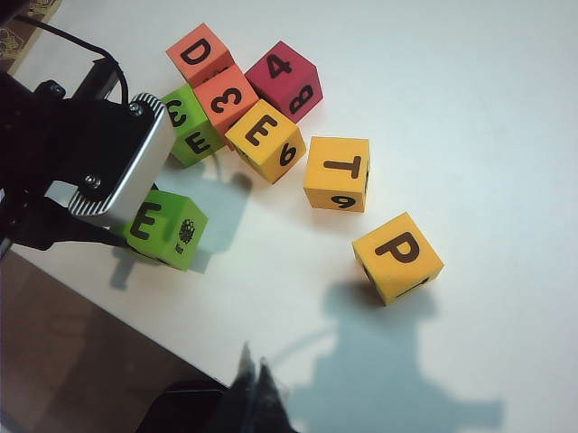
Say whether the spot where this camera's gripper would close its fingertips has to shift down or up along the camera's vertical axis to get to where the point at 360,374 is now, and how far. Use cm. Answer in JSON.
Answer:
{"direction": "down", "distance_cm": 9.4}

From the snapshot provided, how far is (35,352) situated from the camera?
1.238 meters

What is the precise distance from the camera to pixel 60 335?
1.239 m

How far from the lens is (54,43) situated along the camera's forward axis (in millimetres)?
540

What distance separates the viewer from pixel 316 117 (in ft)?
1.399

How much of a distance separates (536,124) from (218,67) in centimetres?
30.9

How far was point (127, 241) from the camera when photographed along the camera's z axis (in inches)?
12.36

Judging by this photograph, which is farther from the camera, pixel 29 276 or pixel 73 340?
pixel 29 276

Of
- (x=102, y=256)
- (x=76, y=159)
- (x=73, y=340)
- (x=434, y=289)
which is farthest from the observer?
(x=73, y=340)

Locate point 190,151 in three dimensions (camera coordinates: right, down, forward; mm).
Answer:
(-105, -65, 415)

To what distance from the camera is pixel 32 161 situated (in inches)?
9.43

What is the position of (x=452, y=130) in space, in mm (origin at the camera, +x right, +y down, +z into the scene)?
(151, -81, 392)

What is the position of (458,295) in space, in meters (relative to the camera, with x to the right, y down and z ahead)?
(0.137, 0.067, 0.343)

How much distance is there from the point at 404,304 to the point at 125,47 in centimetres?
44.6

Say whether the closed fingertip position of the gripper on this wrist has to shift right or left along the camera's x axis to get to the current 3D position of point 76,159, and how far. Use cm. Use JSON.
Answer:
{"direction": "left", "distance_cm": 10.2}

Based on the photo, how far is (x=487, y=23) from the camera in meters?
0.422

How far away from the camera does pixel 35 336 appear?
1.254 meters

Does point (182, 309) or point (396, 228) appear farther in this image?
point (182, 309)

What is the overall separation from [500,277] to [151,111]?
29.6 centimetres

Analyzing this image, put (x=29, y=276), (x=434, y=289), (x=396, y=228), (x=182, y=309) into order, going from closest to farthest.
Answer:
(x=396, y=228), (x=434, y=289), (x=182, y=309), (x=29, y=276)

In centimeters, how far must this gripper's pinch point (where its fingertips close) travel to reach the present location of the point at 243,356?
28.2

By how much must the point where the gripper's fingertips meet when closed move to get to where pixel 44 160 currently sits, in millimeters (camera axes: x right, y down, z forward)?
(-139, -70, 149)

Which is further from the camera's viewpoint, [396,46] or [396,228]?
[396,46]

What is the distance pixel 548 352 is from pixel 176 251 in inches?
11.77

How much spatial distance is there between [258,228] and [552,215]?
0.258m

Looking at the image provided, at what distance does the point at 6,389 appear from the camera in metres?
1.218

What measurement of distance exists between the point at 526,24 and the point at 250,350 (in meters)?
0.415
